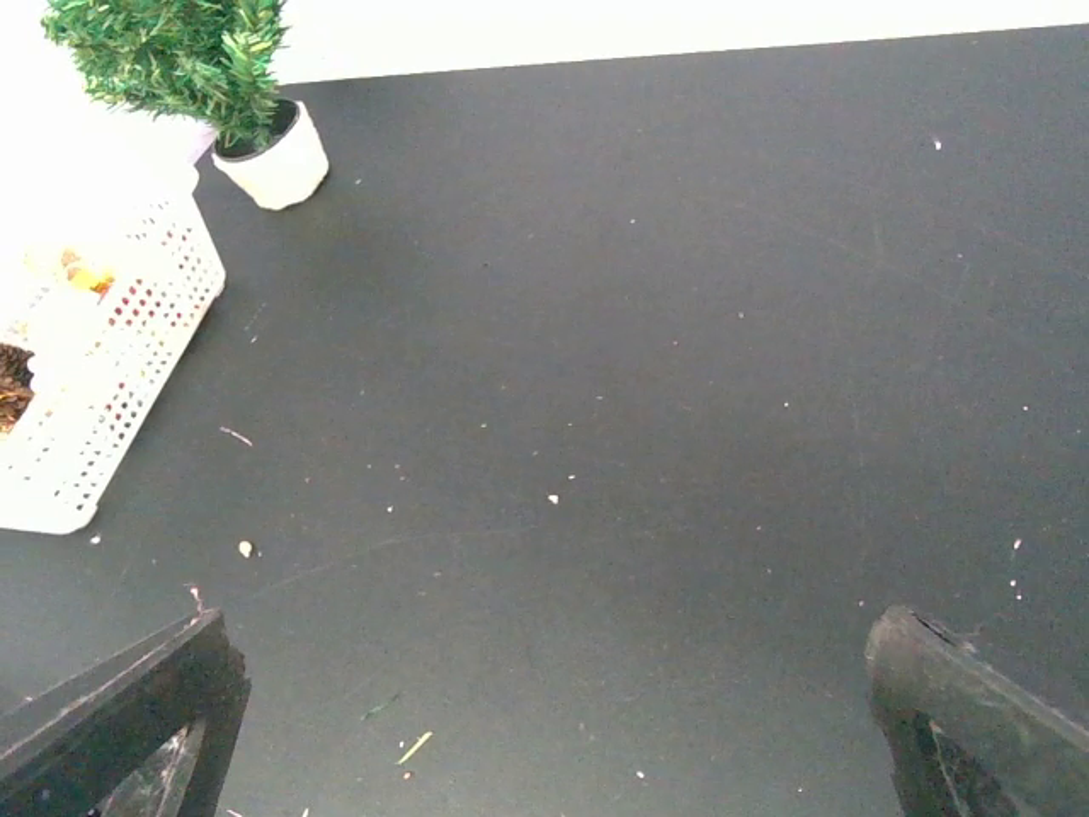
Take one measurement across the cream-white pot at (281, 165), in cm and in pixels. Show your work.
Actual size ≈ 9.5 cm
Edge pixels: (237, 184), (318, 133)
Size in pixels = √((318 − 237)² + (184 − 133)²) = 96 px
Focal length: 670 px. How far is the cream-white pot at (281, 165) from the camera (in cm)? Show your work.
Depth = focal length × actual size / size in pixels = 670 × 9.5 / 96 = 66.3 cm
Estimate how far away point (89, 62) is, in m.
0.53
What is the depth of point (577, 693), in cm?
35.2
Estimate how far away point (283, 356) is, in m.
0.56
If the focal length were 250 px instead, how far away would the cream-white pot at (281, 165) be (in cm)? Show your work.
Depth = focal length × actual size / size in pixels = 250 × 9.5 / 96 = 24.7 cm
